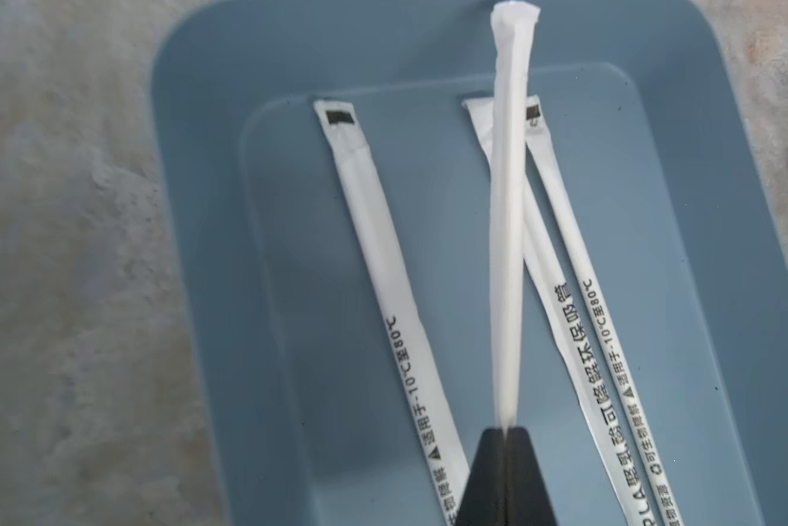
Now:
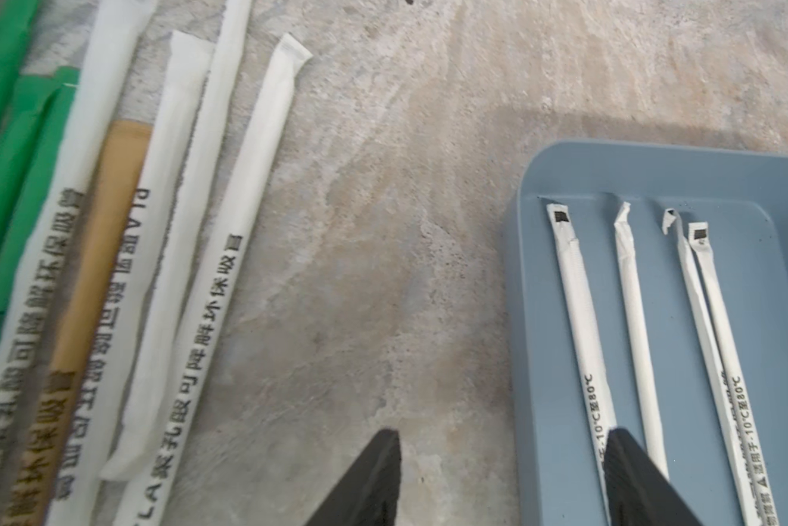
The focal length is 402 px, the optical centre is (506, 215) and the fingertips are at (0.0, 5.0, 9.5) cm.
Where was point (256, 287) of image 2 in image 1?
out of view
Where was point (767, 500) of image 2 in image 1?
[635, 411]
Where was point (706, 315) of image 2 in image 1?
[540, 214]
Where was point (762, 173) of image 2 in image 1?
[605, 18]
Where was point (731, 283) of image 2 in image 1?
[580, 168]
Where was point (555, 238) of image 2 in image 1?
[330, 147]
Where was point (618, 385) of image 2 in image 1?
[435, 322]
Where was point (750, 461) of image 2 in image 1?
[612, 373]
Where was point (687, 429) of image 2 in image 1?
[532, 358]
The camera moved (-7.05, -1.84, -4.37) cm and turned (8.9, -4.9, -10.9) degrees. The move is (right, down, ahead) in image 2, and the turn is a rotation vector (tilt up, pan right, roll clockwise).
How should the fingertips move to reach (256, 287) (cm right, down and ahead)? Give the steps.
In image 1: out of view, so can't triangulate
Depth ~ 14.8 cm
Right of the camera ~ -9.2 cm
Down from the camera ~ 2.5 cm
From the fingertips = (right, down, depth) - fingertips = (-9.2, 2.5, 14.8) - (0.0, 5.0, 9.5) = (-9.2, -2.5, 5.3) cm
Between the fingers? no
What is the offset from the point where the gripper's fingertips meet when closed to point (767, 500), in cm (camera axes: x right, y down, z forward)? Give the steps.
In image 1: (635, 411)
Lens distortion: small
With the camera's turn undone = (635, 411) rotated by (-8.9, 4.9, 10.9) degrees = (638, 531)
Disparity in x = 638 - 767 = -129 px
Pixels from centre = 638 - 506 = 132 px
Depth = (focal length * move right - pixels from centre * move ahead) / disparity = (402 * (-7.05) - 132 * (-4.37)) / (-129) = (-2834.1 - (-576.84)) / (-129) = -2257.26 / (-129) = 17.5 cm
Right of the camera ~ 11.4 cm
Down from the camera ~ 11.7 cm
From the fingertips = (right, down, depth) - fingertips = (11.4, 11.7, 17.5) - (0.0, 5.0, 9.5) = (11.4, 6.7, 8.0) cm
Between the fingers? no
